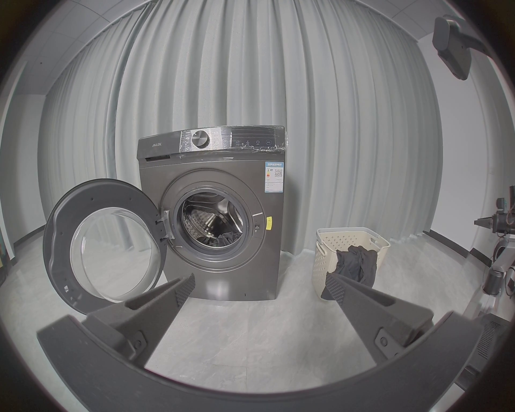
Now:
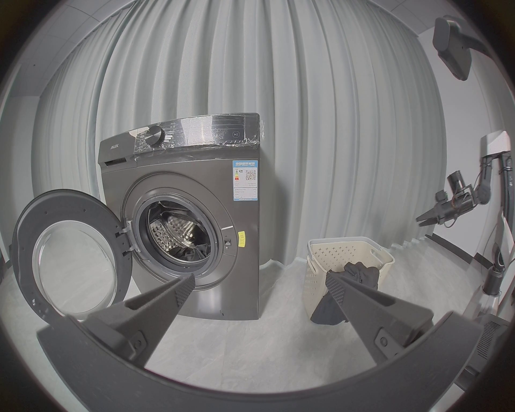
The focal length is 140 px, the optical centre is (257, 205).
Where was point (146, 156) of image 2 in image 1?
[191, 155]
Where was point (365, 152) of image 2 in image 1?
[364, 154]
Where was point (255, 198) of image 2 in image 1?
[281, 190]
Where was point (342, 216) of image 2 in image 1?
[344, 210]
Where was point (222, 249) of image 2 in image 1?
[252, 232]
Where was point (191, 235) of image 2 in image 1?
[212, 227]
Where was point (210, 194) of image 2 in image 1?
[246, 187]
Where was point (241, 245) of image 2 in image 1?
[268, 228]
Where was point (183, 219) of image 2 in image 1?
[208, 212]
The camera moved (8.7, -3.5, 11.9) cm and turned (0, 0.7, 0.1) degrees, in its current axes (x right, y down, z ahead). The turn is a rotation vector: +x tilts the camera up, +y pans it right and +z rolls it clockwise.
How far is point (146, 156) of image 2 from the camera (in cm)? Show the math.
Match in image 1: (191, 155)
Lens distortion: too large to triangulate
Depth ~ 33.4 cm
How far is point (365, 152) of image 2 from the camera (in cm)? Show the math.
Match in image 1: (364, 154)
Lens distortion: too large to triangulate
Depth ~ 78.1 cm
